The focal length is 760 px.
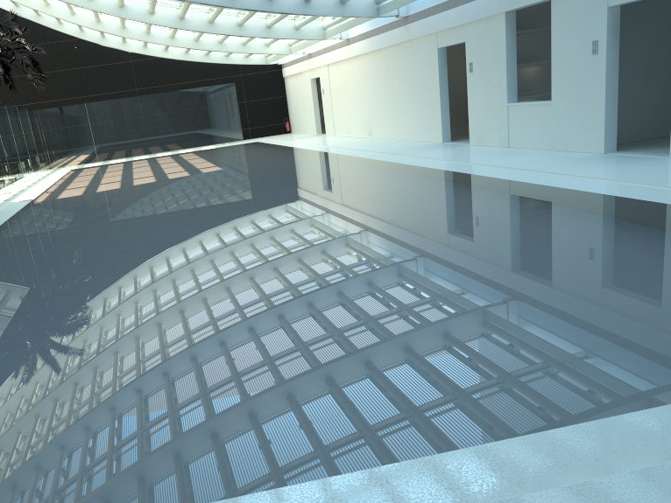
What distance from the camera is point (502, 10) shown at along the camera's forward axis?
1712 cm

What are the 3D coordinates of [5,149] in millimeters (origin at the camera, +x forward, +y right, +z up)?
(25223, -10551, 3232)

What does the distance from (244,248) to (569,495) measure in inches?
280

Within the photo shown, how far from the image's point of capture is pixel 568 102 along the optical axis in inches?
591

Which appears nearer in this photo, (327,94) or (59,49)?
(327,94)

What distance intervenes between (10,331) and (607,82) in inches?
426

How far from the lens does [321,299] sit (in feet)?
21.7

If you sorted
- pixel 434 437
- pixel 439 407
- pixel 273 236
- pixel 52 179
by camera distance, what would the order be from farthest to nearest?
pixel 52 179
pixel 273 236
pixel 439 407
pixel 434 437

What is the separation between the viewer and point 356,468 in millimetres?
3418

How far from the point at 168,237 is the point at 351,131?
63.0 ft

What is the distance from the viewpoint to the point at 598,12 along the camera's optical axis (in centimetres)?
1389

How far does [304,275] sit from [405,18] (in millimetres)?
16556

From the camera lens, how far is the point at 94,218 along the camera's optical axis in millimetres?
15084

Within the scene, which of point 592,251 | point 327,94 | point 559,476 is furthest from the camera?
point 327,94

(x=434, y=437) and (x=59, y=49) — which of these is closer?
(x=434, y=437)

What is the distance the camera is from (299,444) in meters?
3.74

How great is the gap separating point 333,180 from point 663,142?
239 inches

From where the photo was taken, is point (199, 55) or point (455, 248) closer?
point (455, 248)

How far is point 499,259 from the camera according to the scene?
24.0 ft

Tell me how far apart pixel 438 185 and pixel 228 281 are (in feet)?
20.4

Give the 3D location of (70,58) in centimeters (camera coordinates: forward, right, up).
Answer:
(3795, -1243, 887)

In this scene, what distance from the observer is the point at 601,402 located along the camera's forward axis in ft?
12.6

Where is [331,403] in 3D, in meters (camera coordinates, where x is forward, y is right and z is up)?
(4.24, -0.02, -0.85)
